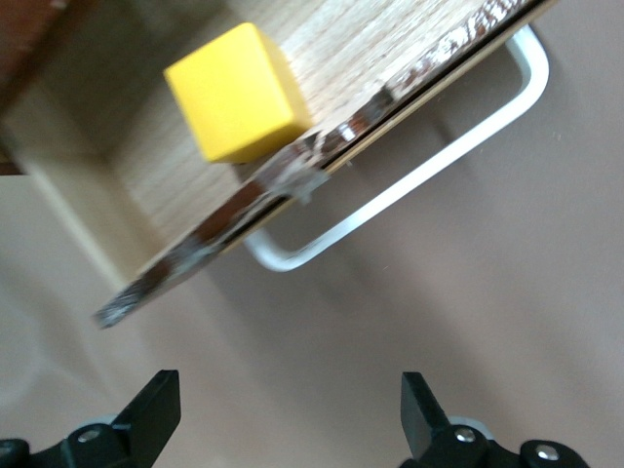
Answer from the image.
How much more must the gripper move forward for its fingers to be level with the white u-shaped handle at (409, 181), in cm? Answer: Still 2.7 cm.
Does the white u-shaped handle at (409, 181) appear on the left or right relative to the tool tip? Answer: I'm going with right.
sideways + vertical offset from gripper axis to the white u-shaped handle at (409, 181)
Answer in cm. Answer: Move 5.6 cm right and 8.8 cm up.
